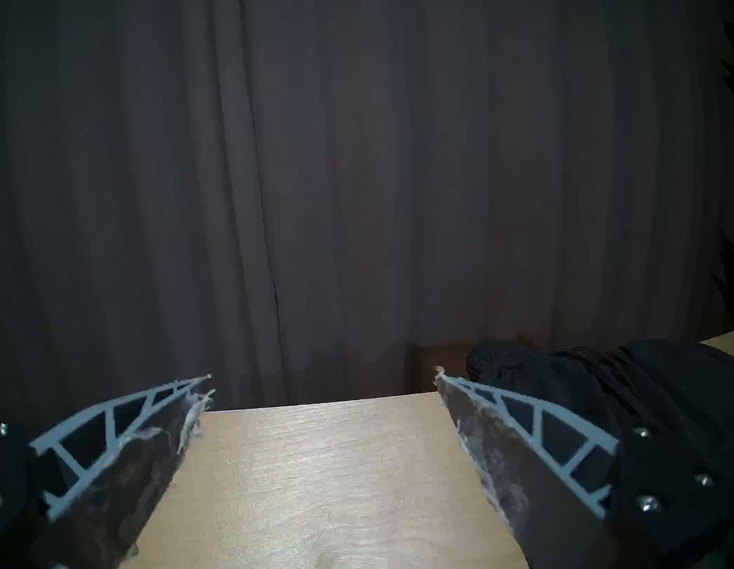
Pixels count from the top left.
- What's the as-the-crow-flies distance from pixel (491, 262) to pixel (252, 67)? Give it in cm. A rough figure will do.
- 86 cm
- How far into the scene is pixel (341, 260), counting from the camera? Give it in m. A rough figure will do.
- 1.00 m
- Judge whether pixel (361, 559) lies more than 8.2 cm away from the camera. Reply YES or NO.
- YES
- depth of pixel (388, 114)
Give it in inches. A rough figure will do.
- 35 in
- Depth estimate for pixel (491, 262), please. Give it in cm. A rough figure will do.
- 106 cm
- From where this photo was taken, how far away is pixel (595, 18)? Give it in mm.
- 828 mm
